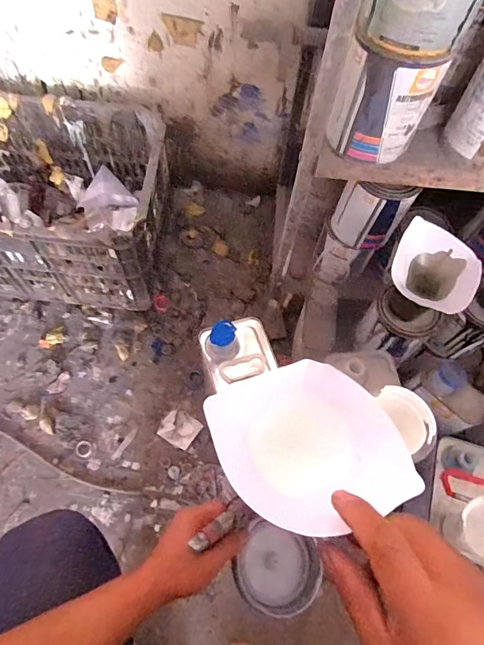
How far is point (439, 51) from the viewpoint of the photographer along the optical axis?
1.330 feet

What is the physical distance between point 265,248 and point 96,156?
446 mm

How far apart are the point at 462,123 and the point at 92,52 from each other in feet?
2.252

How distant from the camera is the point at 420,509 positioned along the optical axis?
0.660m

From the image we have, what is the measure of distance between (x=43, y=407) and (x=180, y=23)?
77.0 centimetres

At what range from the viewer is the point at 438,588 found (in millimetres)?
206

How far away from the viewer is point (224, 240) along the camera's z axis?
102.5 centimetres

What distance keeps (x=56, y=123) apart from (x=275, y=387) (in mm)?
828

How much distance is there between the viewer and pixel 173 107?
871 millimetres

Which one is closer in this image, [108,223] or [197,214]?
[108,223]

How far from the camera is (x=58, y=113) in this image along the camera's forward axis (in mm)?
823

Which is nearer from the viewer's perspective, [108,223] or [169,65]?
[169,65]

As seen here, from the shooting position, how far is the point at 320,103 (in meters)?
0.469

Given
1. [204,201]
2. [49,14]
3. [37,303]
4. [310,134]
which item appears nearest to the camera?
[310,134]

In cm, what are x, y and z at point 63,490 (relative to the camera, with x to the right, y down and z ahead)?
(-33.3, 31.4, 73.8)

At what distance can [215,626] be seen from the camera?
67.5 cm

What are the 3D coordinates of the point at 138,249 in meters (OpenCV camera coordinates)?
(-0.185, -0.129, 0.714)

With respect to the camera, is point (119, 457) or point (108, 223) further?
point (108, 223)

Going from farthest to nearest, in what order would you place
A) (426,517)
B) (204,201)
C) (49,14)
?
(204,201) > (49,14) > (426,517)

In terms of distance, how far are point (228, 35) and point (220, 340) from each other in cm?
55.6

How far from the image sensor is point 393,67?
0.422m

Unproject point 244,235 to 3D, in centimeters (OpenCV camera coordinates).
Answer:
(0.2, -21.9, 103.0)

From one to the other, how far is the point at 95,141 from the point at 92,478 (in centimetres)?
70.6
